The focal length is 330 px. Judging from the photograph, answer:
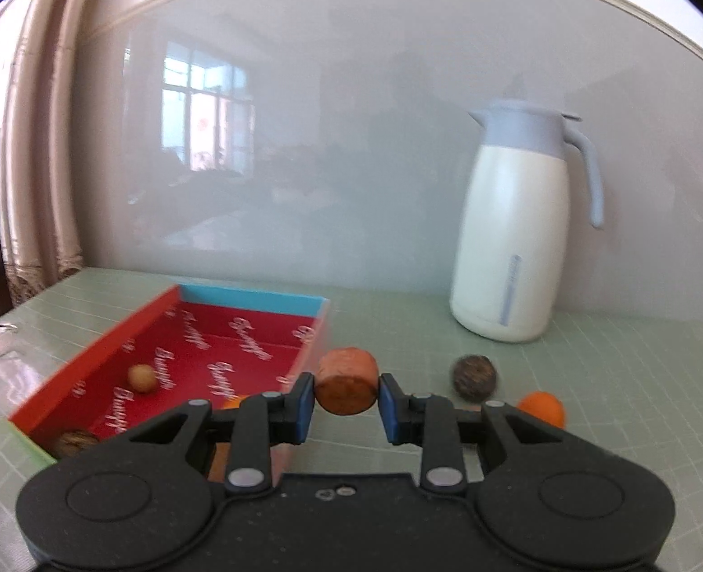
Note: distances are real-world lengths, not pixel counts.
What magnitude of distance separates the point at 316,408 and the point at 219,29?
0.575m

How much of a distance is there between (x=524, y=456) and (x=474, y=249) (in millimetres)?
322

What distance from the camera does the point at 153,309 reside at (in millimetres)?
291

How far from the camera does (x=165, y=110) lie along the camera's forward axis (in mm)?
467

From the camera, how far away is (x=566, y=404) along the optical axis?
25.5 cm

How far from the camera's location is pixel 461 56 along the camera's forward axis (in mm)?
371

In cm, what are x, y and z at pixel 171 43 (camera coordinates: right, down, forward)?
(-31.6, -43.9, 42.0)

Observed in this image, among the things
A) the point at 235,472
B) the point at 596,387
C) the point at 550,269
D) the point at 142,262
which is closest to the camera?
the point at 235,472

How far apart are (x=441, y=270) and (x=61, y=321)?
22.16 inches

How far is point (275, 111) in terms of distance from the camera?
0.445 meters

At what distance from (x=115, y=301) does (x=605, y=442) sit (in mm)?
621

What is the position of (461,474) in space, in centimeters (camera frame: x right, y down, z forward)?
(2.2, 3.7, 5.7)

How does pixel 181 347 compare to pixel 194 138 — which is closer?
pixel 181 347

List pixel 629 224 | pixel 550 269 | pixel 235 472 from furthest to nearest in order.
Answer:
1. pixel 629 224
2. pixel 550 269
3. pixel 235 472

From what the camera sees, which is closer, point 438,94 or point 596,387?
point 596,387

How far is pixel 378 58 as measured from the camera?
1.291 feet

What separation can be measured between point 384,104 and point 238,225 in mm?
291

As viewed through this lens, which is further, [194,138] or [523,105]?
[194,138]

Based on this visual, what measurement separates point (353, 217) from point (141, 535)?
0.467m

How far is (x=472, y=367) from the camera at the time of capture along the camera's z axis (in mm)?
272

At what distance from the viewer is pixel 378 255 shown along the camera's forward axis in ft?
1.609

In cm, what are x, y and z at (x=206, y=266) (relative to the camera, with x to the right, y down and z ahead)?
(-25.1, -3.5, 55.0)

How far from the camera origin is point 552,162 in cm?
29.5
